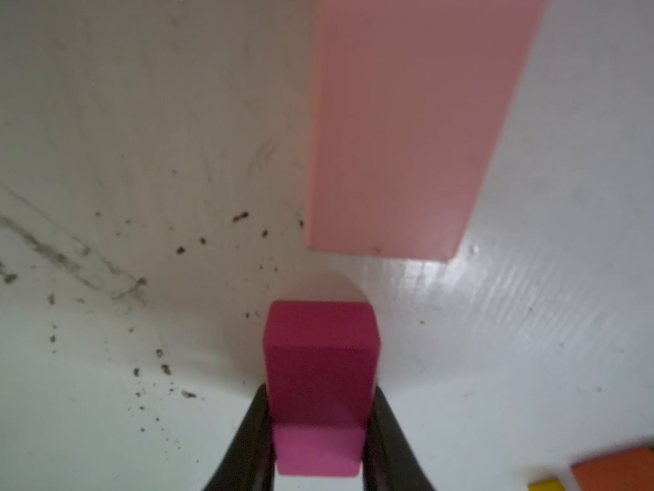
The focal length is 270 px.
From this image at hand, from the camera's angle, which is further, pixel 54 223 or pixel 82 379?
pixel 82 379

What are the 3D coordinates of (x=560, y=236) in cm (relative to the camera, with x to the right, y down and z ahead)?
(5.6, -0.2, 6.7)

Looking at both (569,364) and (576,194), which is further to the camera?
(569,364)

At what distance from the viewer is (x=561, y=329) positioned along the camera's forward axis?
0.082 m

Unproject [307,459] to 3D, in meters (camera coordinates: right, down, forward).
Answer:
(-0.006, 0.064, 0.088)

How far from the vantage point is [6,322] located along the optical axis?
0.260ft

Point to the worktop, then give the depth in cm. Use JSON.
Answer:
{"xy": [56, 426], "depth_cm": 10.6}

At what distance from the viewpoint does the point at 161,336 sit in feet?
0.271

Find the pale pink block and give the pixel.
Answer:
(404, 127)

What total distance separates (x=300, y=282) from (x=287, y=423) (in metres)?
0.040

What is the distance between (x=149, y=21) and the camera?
0.152 ft

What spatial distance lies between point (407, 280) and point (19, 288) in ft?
0.348

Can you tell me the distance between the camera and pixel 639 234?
0.067m

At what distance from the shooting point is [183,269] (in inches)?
2.80

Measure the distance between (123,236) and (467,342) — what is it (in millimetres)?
99

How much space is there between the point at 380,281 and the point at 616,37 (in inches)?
2.39

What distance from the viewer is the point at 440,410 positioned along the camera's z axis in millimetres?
102

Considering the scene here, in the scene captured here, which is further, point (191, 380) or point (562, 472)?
point (562, 472)

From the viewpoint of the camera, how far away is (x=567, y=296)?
7.6 centimetres

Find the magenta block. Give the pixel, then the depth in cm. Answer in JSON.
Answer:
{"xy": [322, 339], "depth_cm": 6.7}
